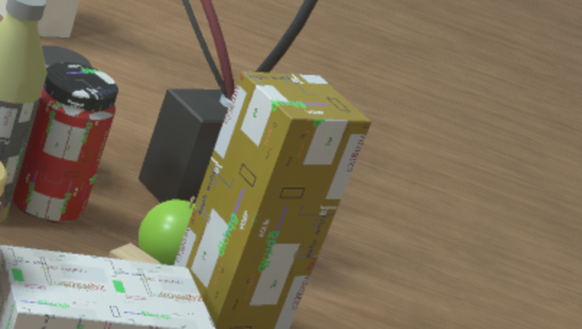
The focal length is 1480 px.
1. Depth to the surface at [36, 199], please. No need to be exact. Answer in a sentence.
The distance between the lens and the surface at [36, 199] is 4 feet.
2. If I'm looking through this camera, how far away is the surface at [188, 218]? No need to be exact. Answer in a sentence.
In camera coordinates, the surface at [188, 218] has a depth of 4 feet.
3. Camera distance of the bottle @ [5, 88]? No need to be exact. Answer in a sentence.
The bottle @ [5, 88] has a depth from the camera of 4 feet.
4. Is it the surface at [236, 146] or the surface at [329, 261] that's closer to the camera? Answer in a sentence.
Weighing the surface at [236, 146] against the surface at [329, 261] for camera distance, the nearer is the surface at [236, 146].
